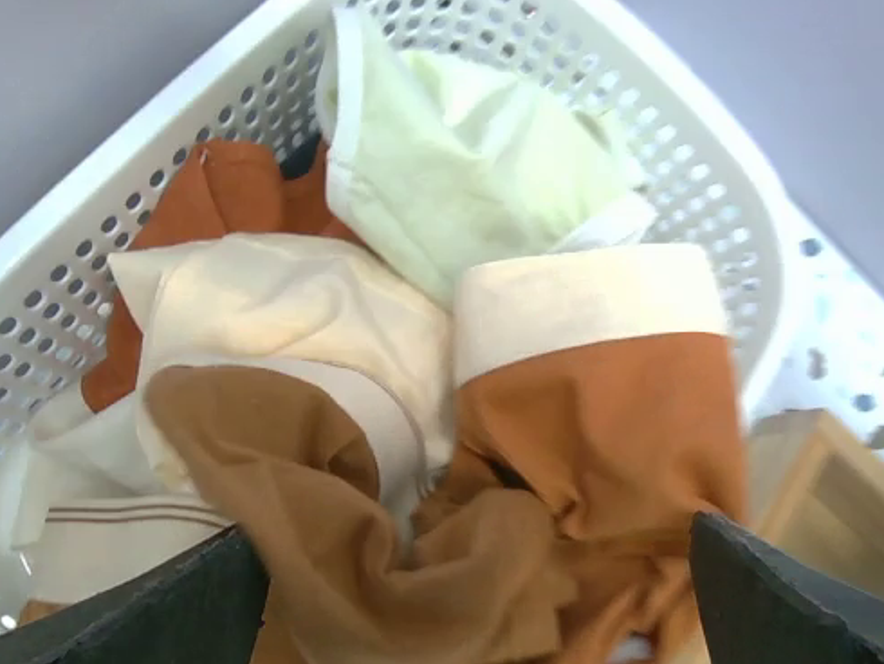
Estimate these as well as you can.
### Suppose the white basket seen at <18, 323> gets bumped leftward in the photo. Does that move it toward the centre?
No.

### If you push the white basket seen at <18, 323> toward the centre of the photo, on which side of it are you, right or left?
Left.

